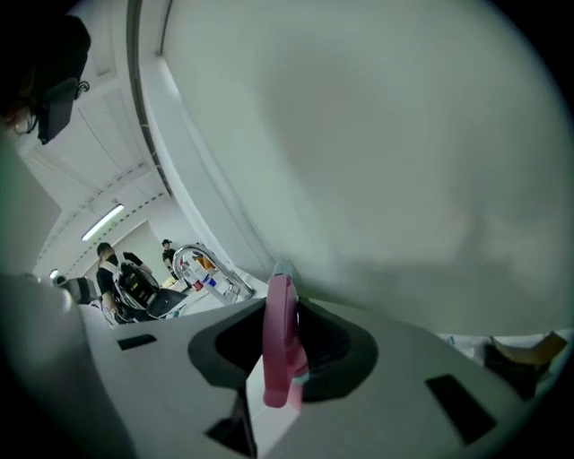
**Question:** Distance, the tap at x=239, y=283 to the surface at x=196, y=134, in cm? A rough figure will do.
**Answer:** My estimate is 75 centimetres.

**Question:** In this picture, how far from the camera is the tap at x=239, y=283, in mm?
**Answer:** The camera is 400 millimetres from the tap at x=239, y=283.

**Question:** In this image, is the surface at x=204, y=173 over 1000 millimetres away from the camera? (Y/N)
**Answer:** N.

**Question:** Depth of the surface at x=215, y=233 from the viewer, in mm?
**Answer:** Close to 611 millimetres.

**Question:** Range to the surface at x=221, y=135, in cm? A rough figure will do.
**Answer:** 44 centimetres, roughly.

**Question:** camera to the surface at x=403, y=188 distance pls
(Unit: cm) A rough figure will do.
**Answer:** The camera is 19 centimetres from the surface at x=403, y=188.

